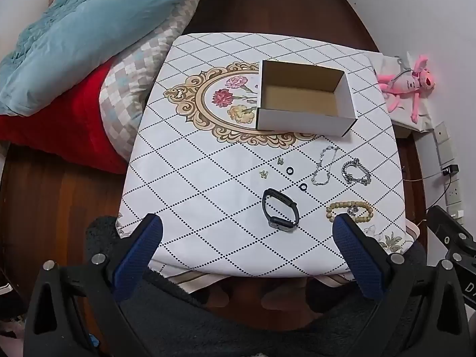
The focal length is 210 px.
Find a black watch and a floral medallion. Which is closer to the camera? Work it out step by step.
Black watch: pixel (277, 222), depth: about 29.7 cm
Floral medallion: pixel (217, 99), depth: about 41.7 cm
Depths: 29.7 < 41.7
Closer to the camera: black watch
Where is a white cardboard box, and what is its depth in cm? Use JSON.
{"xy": [299, 98], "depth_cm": 41.6}
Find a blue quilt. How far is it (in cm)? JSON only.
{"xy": [109, 8], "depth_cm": 34.3}
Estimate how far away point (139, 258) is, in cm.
7.7
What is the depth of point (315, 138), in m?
0.384
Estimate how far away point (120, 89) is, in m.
0.407
